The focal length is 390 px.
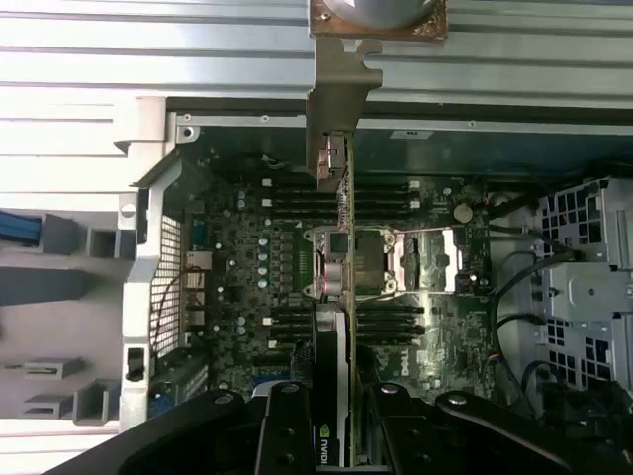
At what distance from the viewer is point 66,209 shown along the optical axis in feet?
1.338

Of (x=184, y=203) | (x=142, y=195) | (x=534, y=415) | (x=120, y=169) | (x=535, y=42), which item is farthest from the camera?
(x=535, y=42)

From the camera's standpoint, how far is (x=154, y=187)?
0.849ft

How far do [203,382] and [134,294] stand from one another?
15.1 centimetres

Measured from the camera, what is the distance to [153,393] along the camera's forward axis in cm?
26.3

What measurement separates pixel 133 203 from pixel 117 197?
7.04 inches

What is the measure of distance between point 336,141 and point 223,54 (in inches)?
13.45

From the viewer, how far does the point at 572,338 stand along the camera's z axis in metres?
0.371

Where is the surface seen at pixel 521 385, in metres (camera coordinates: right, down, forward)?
(0.208, 0.145, 0.390)

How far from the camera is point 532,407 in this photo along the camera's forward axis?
379 millimetres

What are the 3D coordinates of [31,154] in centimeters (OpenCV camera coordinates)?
(-30.5, -9.3, 41.2)

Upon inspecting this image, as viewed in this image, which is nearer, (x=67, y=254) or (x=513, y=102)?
(x=67, y=254)

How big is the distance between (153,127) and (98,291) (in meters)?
0.228

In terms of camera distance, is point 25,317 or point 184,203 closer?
point 184,203

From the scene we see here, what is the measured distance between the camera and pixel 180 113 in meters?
0.249

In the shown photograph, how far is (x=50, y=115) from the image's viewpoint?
1.366 feet

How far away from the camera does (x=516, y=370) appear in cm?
40.3
